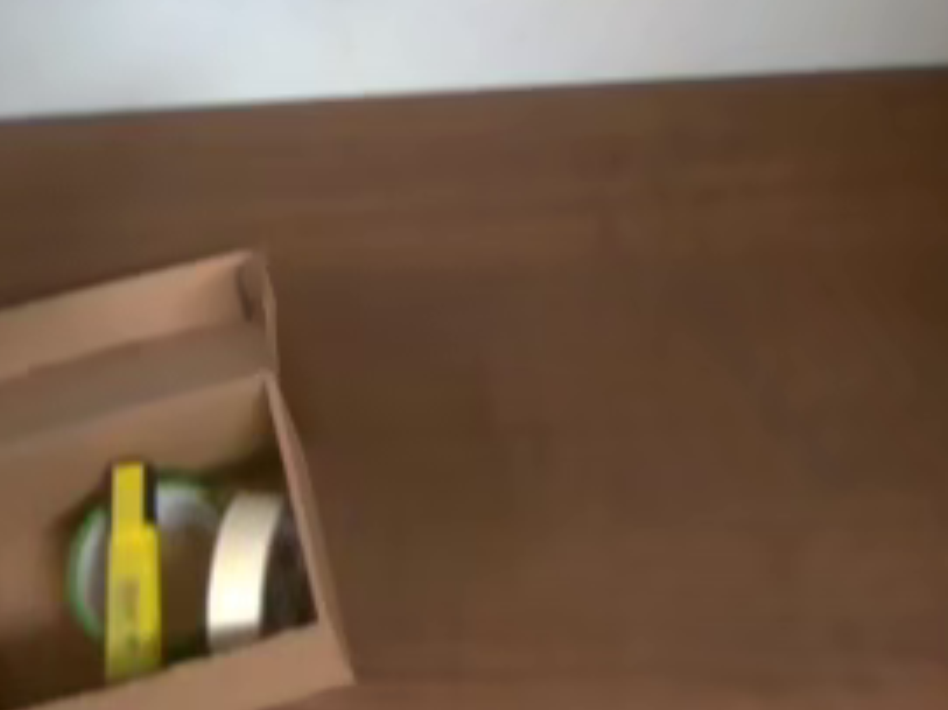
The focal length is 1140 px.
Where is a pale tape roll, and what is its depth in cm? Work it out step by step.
Location: (260, 596)
Edge pixels: (258, 494), (258, 634)
Apparent span = 634 - 494 = 140 px
Physical span ≈ 6.5 cm
Distance = focal length · physical span / apparent span = 1140 · 6.5 / 140 = 52.9 cm
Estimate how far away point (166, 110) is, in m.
0.83
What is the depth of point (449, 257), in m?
0.74
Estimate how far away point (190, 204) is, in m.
0.78
